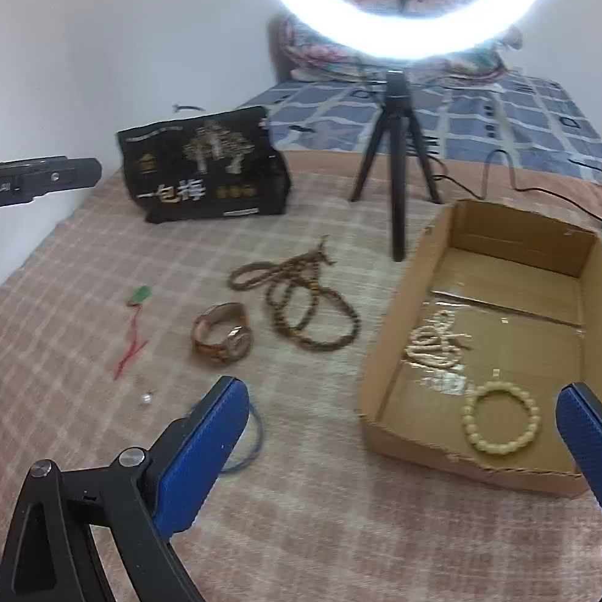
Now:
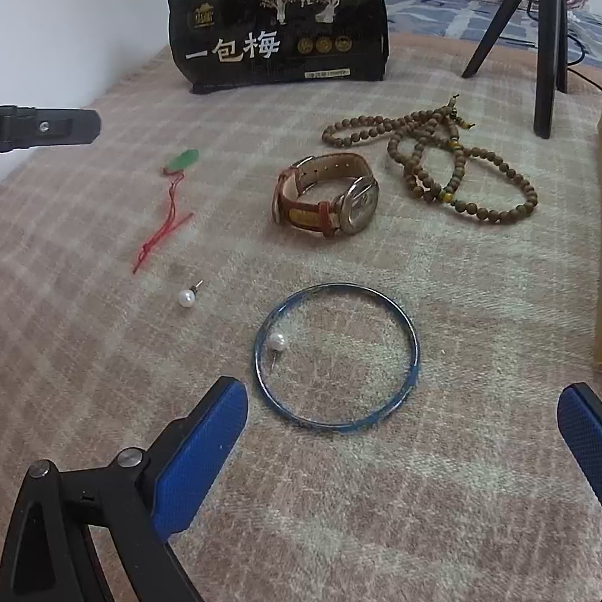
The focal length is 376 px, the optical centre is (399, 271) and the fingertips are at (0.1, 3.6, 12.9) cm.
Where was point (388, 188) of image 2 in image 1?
[263, 325]
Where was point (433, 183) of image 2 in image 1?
[288, 323]
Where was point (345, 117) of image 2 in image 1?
[246, 260]
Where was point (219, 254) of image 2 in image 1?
[163, 371]
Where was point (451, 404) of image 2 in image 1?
[277, 463]
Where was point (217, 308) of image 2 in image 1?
[162, 405]
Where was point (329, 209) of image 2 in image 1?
[219, 348]
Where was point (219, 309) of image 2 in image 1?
[163, 406]
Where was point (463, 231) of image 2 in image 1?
[302, 356]
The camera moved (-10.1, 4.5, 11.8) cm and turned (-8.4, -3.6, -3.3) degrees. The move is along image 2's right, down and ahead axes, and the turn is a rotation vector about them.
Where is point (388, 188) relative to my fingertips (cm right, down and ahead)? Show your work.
Match in image 1: (263, 325)
Lens distortion: too large to triangulate
Depth ~ 22.8 cm
Right of the camera = (x - centre x) * depth / focal length = (388 - 399) * 22.8 / 376 = -0.7 cm
Down from the camera = (y - centre y) * depth / focal length = (188 - 271) * 22.8 / 376 = -5.0 cm
From the fingertips = (right, down, depth) - fingertips = (-0.7, -5.0, 22.8) - (0.1, 3.6, 12.9) = (-0.8, -8.6, 9.9) cm
Between the fingers? no
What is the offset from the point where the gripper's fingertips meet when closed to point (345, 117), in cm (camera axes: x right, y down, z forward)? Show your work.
Match in image 1: (246, 260)
Lens distortion: too large to triangulate
Depth ~ 29.2 cm
Right of the camera ~ -4.5 cm
Down from the camera ~ -12.8 cm
From the fingertips = (right, down, depth) - fingertips = (-4.5, -12.8, 29.2) - (0.1, 3.6, 12.9) = (-4.6, -16.4, 16.3) cm
Between the fingers? no
